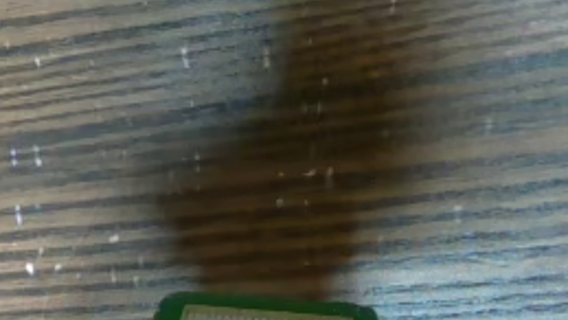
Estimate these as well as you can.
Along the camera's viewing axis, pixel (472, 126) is 11.1 centimetres out.
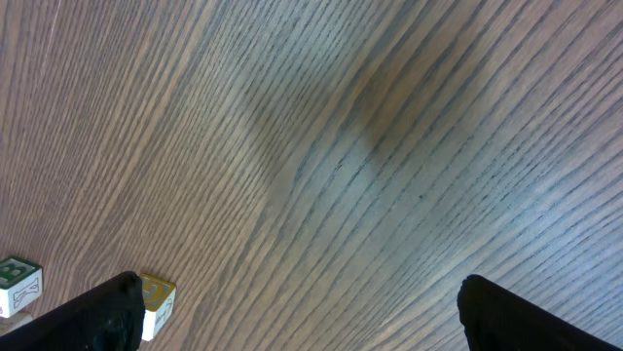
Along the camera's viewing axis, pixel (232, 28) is 17.7 centimetres out.
